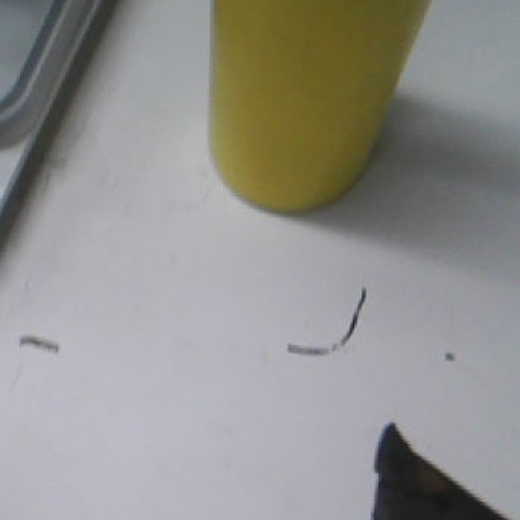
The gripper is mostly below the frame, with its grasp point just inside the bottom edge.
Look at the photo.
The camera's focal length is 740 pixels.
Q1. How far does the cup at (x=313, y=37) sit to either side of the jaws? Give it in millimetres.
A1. Right: 41 mm.

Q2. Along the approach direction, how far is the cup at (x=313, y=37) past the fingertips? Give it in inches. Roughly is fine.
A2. Approximately 4 in.

